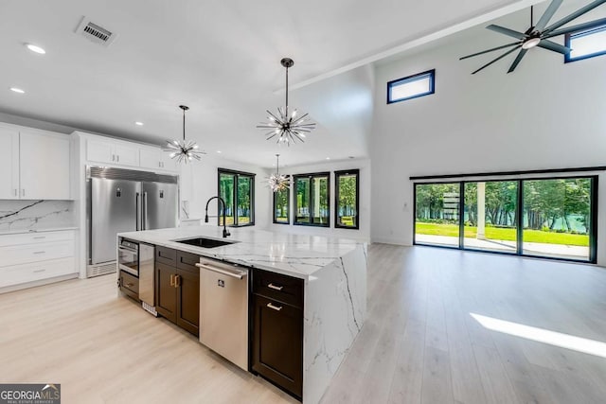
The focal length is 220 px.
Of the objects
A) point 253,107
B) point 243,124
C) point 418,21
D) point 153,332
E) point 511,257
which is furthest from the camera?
point 511,257

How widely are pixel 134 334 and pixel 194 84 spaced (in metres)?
2.74

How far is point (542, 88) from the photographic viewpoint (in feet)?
17.2

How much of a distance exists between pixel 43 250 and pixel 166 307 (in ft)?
8.86

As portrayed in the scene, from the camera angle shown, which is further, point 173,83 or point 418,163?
point 418,163

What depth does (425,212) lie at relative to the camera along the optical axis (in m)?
6.59

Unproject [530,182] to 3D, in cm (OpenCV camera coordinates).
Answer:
(562, -49, 534)

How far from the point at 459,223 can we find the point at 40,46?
8189 millimetres

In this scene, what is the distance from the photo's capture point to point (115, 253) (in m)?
3.90

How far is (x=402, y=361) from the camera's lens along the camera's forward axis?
1.84 metres

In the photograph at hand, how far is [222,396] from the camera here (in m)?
1.49

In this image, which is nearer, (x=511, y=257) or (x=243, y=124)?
(x=243, y=124)

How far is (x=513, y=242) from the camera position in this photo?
5.55 meters

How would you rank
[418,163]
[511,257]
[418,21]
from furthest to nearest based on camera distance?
[418,163] → [511,257] → [418,21]

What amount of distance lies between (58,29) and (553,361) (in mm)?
4897

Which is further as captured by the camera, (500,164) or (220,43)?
(500,164)

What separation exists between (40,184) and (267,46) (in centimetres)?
422

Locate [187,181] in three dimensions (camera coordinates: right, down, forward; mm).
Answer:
(-2889, -519, 5391)

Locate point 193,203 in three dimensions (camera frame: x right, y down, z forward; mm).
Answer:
(-2965, 51, 5867)

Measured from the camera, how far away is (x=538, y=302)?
9.62ft

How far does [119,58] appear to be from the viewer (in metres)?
2.05

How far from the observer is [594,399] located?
1.49m

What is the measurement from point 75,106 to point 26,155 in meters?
1.17
